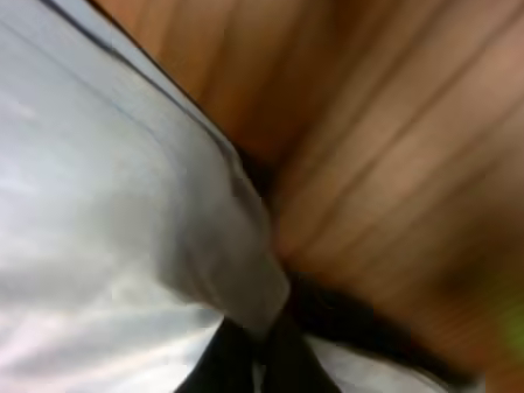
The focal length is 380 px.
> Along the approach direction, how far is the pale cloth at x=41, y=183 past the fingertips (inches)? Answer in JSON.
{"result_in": 1.1}
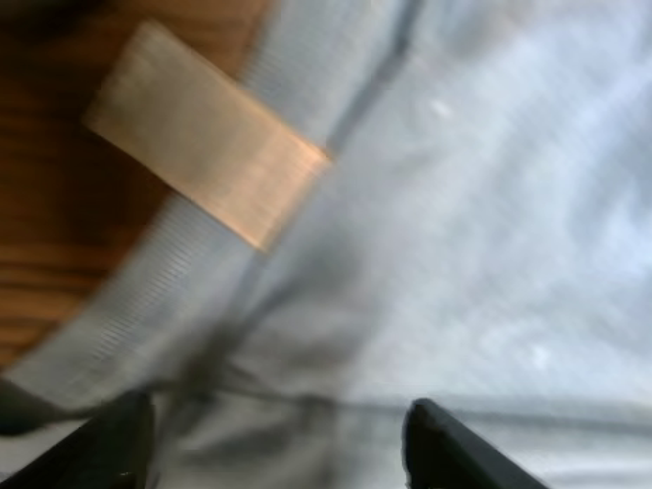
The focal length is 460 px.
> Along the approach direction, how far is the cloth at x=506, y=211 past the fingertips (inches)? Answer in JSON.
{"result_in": 1.8}
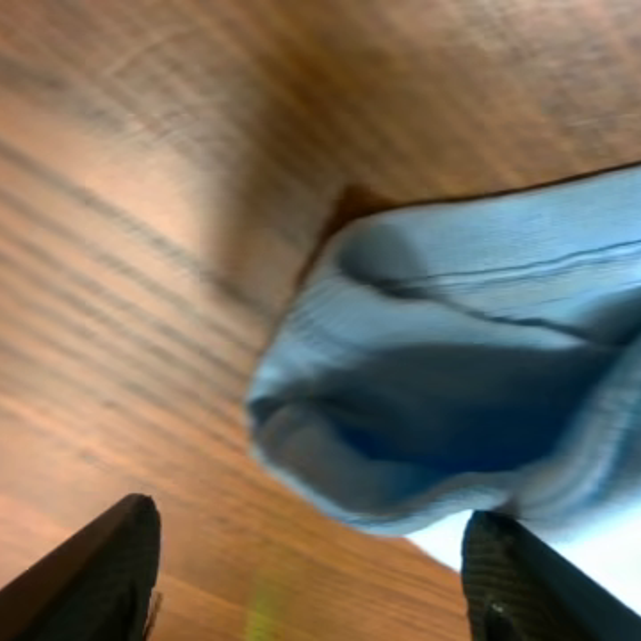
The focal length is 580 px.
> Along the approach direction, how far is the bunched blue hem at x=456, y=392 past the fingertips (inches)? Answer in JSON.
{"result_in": 1.0}
